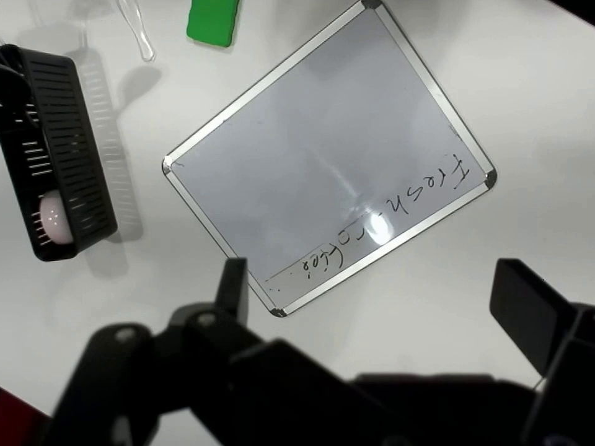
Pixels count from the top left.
Input: Which has more distance from the camera: the point at (519, 329) or the box near (75, 148)?
Output: The box near (75, 148)
Input: the depth at the point at (551, 236)?
Output: About 0.595 metres
Input: Please compute the straight-line distance between the box near (75, 148) and the point at (51, 126).
Output: About 0.049 metres
Input: Less than 0.27 metres between the lens and the point at (285, 171)? Reply YES or NO.
Output: NO
Input: How far is the point at (149, 58) from me, looking through this camera?
Output: About 0.604 metres
Input: Estimate depth: the point at (51, 126).
Output: About 0.552 metres
Input: How far is the point at (574, 165) from where the picture was taken?
Output: About 0.571 metres
Input: How far does the camera sit from the point at (514, 362)?
Output: About 0.642 metres
